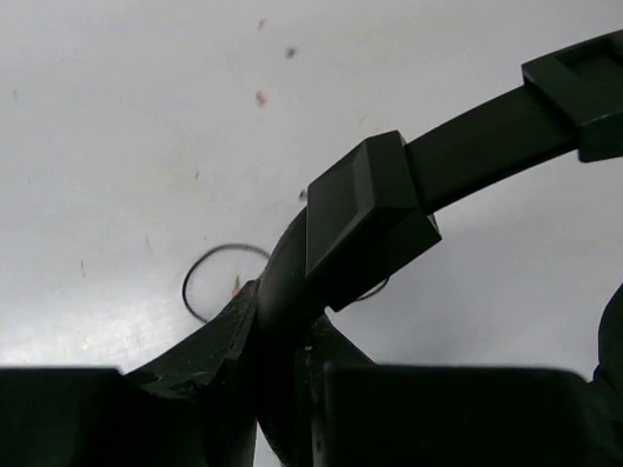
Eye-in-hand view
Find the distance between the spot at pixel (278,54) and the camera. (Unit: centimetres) Roughly 50.7 centimetres
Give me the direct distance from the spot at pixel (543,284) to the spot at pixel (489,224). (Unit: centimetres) Roughly 9.4 centimetres
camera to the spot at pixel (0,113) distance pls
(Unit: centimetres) Roughly 43.0 centimetres
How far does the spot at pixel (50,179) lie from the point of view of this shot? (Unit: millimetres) Roughly 430 millimetres
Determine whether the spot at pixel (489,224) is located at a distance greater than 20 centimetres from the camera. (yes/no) Yes
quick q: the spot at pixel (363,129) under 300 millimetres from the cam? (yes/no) No
